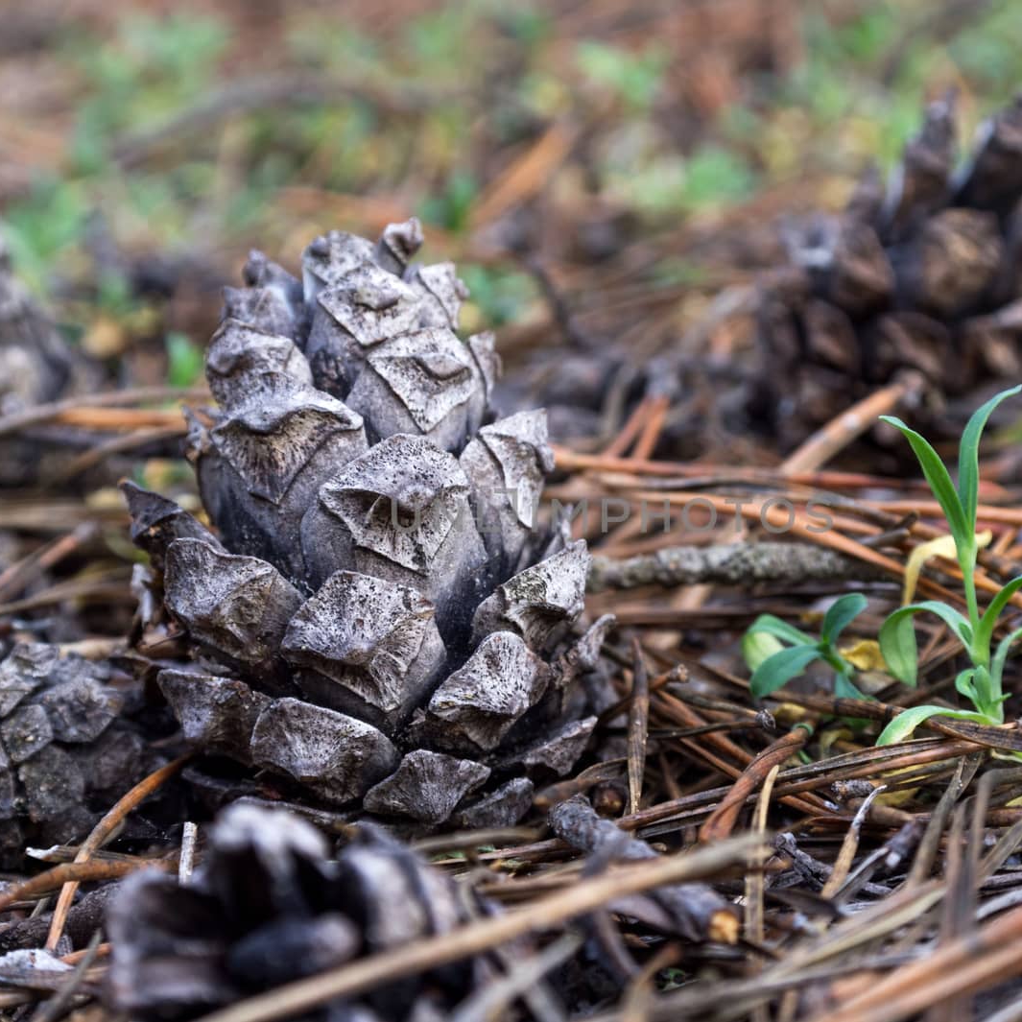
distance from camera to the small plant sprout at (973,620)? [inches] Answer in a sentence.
The distance from the camera to the small plant sprout at (973,620) is 5.9 inches.
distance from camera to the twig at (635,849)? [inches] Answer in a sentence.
The distance from the camera to the twig at (635,849) is 5.2 inches.
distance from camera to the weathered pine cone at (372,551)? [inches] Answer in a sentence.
The distance from the camera to the weathered pine cone at (372,551) is 5.6 inches.
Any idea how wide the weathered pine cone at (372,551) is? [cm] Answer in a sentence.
Side to side, the width of the weathered pine cone at (372,551) is about 3.7 centimeters.
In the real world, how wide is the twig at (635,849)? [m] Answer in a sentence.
A gripper closing on the twig at (635,849) needs an opening of about 0.004 meters.
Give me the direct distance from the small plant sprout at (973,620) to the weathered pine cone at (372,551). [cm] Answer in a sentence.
Measured point to point, the small plant sprout at (973,620) and the weathered pine cone at (372,551) are 5.6 centimeters apart.
